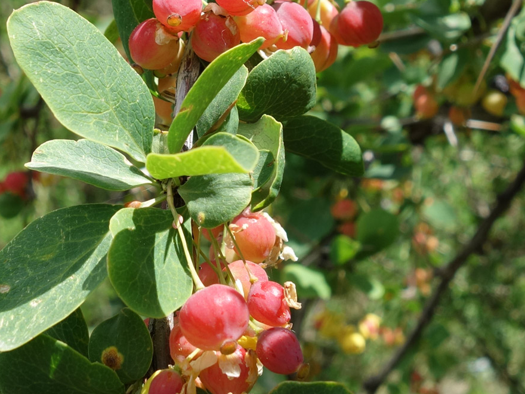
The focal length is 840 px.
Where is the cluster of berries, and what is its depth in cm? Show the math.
Location: (254, 15)
Opposite edges: (130, 34), (372, 3)
Span in pixels = sqrt((372 - 130)^2 + (34 - 3)^2) = 244 px
True span: about 3.7 cm
Depth = focal length * true span / span in pixels = 840 * 3.7 / 244 = 12.7 cm
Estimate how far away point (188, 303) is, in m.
0.109
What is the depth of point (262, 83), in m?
0.122
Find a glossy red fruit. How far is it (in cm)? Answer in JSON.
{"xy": [214, 317], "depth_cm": 10.6}
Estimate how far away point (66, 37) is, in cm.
11.3
